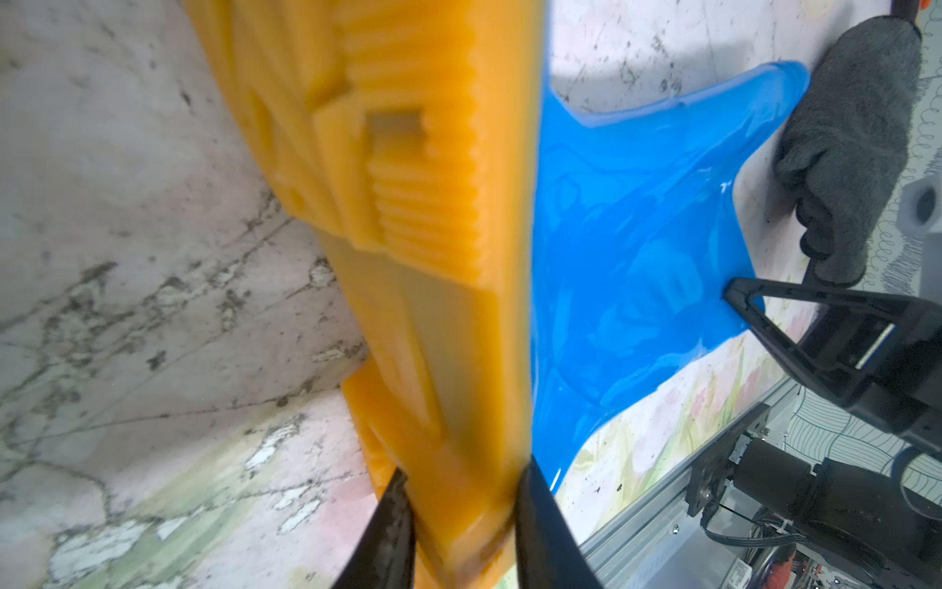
Q: How far past the fingertips, in the pointing direction, is the grey cloth at pixel (845,138)?
A: Approx. 18.7 centimeters.
Q: Sideways distance, fingertips to the grey cloth at pixel (845,138)?
A: Right: 26.8 centimeters.
